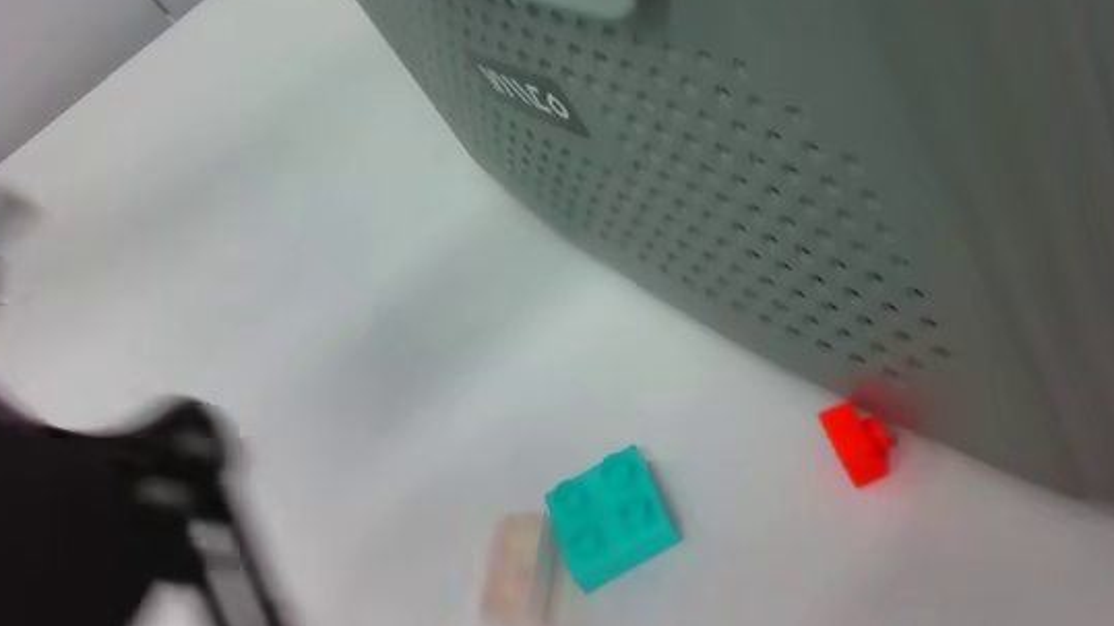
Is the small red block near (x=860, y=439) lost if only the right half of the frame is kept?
no

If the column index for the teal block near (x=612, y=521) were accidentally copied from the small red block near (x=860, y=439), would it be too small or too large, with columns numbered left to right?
too large

